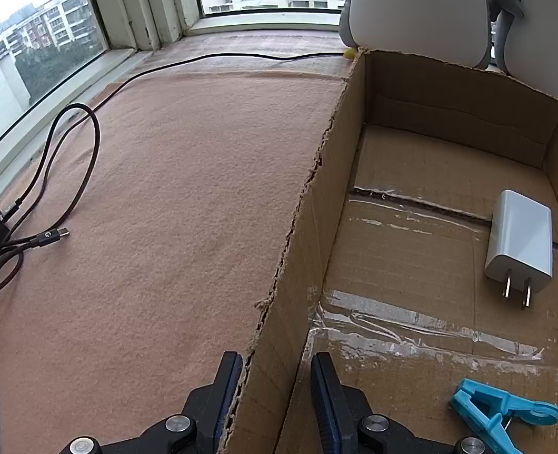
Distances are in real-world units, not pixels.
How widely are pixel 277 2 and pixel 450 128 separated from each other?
0.38m

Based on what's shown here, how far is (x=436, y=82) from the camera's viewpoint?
194 millimetres

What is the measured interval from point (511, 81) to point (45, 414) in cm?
35.4

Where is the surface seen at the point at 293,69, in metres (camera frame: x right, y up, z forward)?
(0.016, 0.172, 0.324)

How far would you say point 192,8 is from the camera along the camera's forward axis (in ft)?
1.44

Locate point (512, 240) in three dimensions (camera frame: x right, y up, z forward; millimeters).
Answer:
(115, -2, 130)

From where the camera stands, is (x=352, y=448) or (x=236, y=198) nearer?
(x=352, y=448)

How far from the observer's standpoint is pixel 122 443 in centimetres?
6.5

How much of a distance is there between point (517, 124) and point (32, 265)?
365 millimetres

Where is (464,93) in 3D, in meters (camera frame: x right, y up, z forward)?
(0.130, 0.100, 0.190)

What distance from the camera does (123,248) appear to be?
181 millimetres

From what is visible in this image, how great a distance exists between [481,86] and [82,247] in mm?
292

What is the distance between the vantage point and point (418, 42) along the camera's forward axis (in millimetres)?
284

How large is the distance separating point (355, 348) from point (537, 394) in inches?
3.77

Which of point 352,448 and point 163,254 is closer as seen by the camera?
point 352,448

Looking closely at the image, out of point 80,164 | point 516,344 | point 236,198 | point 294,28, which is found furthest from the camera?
point 294,28

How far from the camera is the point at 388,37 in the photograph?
0.959 ft

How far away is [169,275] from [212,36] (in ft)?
1.42

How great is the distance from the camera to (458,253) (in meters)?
0.15

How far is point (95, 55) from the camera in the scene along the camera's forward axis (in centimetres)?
39.4

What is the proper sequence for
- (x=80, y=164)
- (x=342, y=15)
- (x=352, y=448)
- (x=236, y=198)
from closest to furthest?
(x=352, y=448) < (x=236, y=198) < (x=80, y=164) < (x=342, y=15)

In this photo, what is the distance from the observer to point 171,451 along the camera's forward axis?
0.198ft

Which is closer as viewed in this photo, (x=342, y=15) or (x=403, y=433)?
(x=403, y=433)
